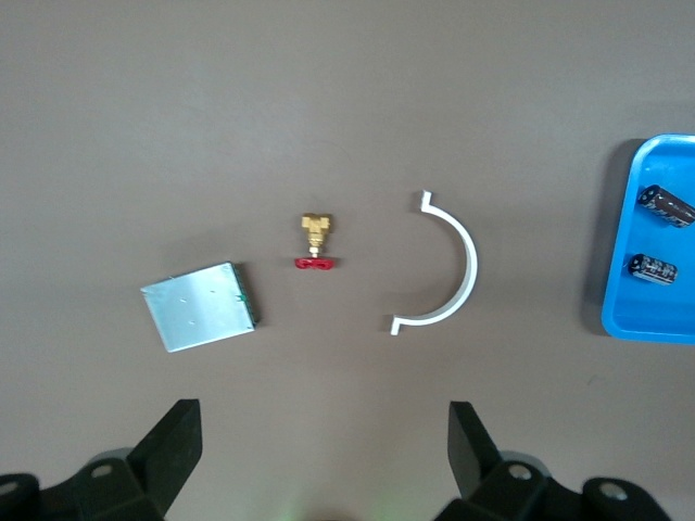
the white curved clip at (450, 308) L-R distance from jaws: Right: 14.2 cm.
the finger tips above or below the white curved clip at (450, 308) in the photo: Below.
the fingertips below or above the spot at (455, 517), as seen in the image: Above.
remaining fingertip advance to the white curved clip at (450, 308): 39.9 cm.
